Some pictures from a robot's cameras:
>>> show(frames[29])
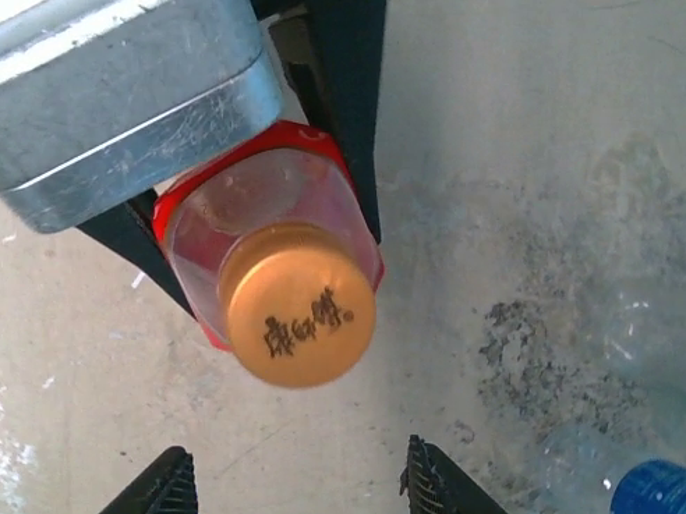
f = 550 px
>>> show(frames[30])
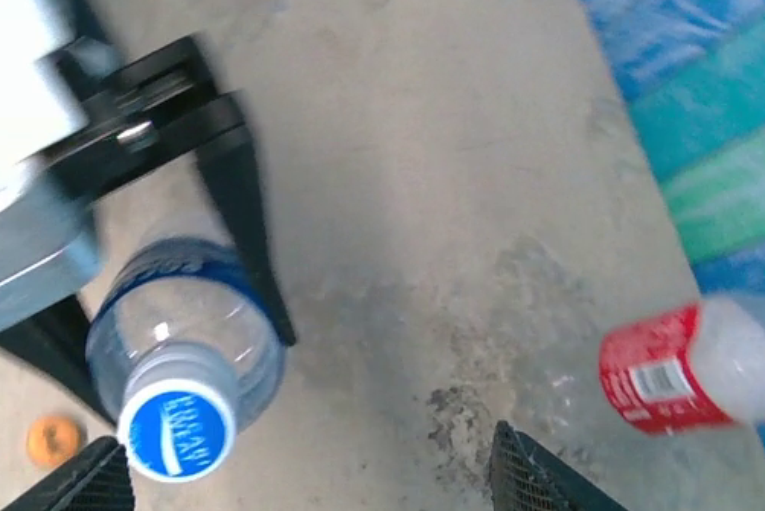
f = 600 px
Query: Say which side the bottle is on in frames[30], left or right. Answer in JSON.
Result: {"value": "left"}
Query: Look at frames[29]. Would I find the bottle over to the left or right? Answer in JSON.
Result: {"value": "right"}
